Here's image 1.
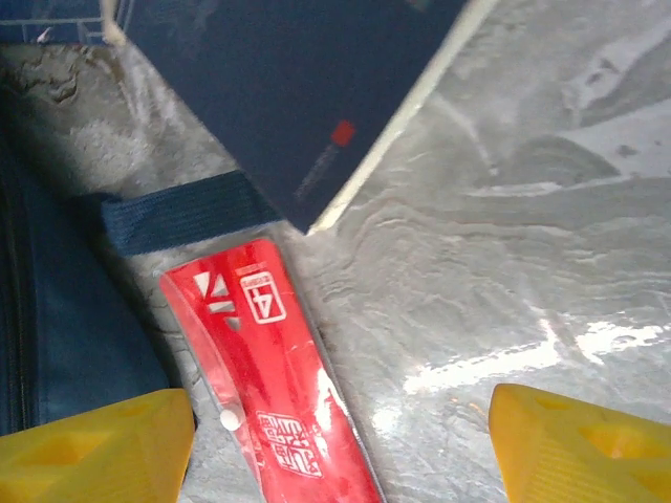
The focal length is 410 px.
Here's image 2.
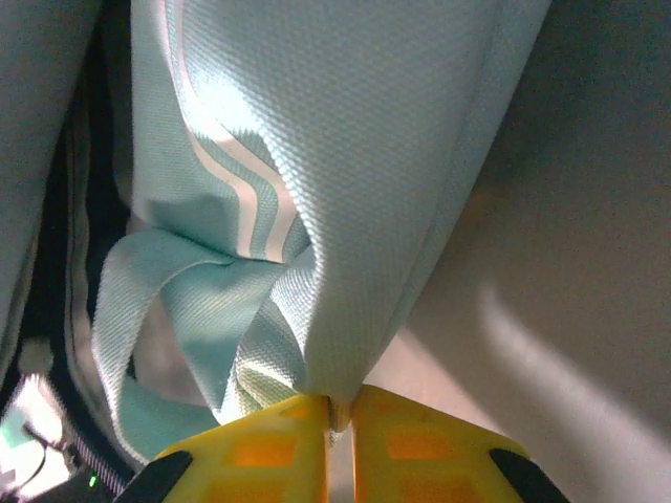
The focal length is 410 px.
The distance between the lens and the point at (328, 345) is 0.090 m.
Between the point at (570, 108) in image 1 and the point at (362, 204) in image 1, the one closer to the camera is the point at (570, 108) in image 1.
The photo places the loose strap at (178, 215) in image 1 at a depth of 0.160 m.
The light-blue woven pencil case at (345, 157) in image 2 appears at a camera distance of 0.075 m.
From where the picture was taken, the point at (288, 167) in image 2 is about 0.076 m away.
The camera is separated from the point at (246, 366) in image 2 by 0.105 m.
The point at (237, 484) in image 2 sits 0.058 m from the camera.
